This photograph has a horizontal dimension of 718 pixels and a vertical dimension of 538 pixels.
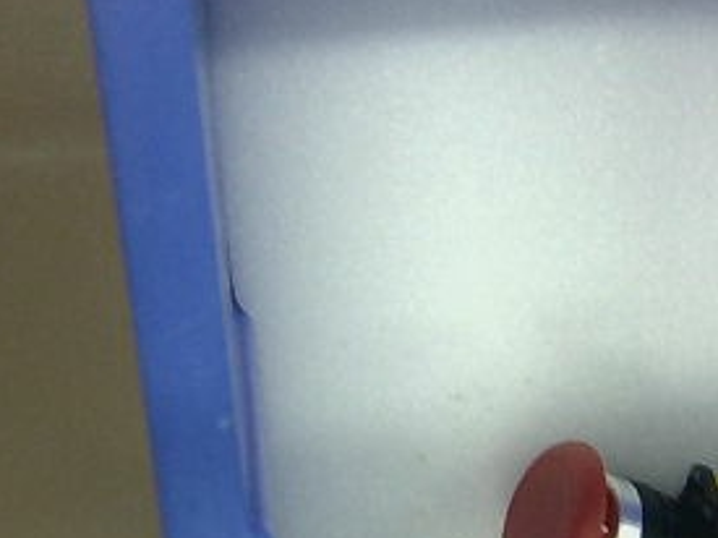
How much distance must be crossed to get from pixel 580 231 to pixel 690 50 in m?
0.045

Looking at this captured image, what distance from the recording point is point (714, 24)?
270 millimetres

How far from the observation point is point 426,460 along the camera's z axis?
285mm

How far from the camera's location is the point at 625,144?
27.4 cm

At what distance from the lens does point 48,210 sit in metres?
0.276

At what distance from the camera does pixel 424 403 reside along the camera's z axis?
282 millimetres

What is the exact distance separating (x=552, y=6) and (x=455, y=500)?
115 mm

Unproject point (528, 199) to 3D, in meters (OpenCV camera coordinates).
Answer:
(0.038, -0.015, 0.274)

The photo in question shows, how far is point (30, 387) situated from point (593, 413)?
5.29 inches

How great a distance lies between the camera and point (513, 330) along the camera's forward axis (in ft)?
0.921

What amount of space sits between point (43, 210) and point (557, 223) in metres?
0.116

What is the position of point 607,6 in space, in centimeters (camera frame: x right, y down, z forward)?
(5.3, -5.6, 26.7)

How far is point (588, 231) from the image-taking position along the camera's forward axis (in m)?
0.277

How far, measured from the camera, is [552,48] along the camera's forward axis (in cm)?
26.8

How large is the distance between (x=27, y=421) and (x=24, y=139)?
0.066m

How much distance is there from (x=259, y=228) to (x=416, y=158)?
38 millimetres

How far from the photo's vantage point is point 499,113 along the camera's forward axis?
10.60 inches

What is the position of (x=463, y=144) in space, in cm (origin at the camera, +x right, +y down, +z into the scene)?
(2.3, -2.7, 27.0)
